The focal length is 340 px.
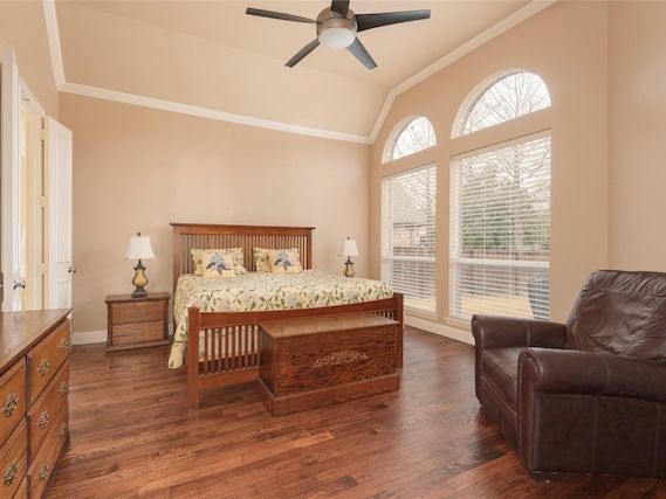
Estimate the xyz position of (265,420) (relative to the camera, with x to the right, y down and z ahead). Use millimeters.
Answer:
(-456, 1135, 2206)

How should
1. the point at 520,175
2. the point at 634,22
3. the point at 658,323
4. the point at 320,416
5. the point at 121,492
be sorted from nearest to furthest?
1. the point at 121,492
2. the point at 658,323
3. the point at 320,416
4. the point at 634,22
5. the point at 520,175

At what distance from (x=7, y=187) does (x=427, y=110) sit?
4.41 meters

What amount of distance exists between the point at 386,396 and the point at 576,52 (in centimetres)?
339

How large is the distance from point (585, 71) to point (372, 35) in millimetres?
2051

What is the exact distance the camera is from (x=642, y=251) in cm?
269

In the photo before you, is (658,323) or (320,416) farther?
(320,416)

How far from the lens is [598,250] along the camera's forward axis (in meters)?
2.95

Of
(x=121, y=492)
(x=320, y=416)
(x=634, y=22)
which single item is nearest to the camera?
(x=121, y=492)

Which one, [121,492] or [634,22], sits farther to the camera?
[634,22]

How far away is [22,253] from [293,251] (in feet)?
9.05

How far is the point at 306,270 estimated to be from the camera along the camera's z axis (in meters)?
4.71

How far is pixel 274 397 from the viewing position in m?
2.26

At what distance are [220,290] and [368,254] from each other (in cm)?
348

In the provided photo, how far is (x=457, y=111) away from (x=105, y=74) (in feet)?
13.5

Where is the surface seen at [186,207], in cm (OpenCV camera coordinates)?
(-193, -55, 432)

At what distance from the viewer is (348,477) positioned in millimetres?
1687

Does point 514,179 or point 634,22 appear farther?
point 514,179

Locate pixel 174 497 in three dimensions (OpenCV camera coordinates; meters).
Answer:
(-0.73, 1.14, 1.51)

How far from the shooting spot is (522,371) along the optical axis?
1.73 metres

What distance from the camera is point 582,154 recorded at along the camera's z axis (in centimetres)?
303

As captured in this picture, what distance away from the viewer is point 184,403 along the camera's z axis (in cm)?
239

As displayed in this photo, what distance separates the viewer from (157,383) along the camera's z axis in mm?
2720
